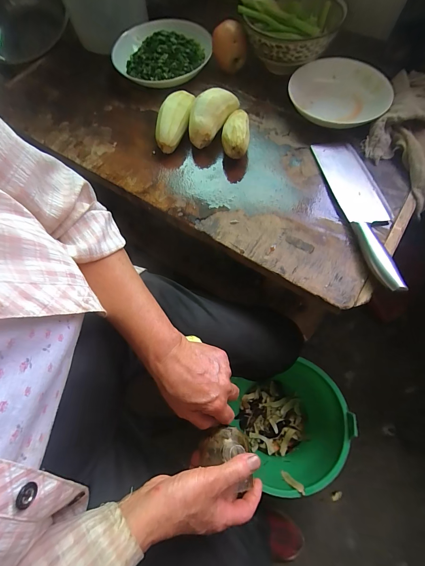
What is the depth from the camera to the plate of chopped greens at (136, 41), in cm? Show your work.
Edge pixels: (111, 53), (212, 53)
Actual size across the line of sight ≈ 20.8 cm
Apparent size = 212 − 111 = 101 px
Focal length ≈ 270 px
Distance = focal length × actual size ÷ apparent size = 270 × 20.8 ÷ 101 = 55.6 cm
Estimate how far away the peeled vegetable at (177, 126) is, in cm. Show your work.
Edge pixels: (180, 90), (163, 153)
Actual size across the line of sight ≈ 11.7 cm
Apparent size = √((180 − 163)² + (153 − 90)²) = 65 px
Distance = focal length × actual size ÷ apparent size = 270 × 11.7 ÷ 65 = 48.6 cm
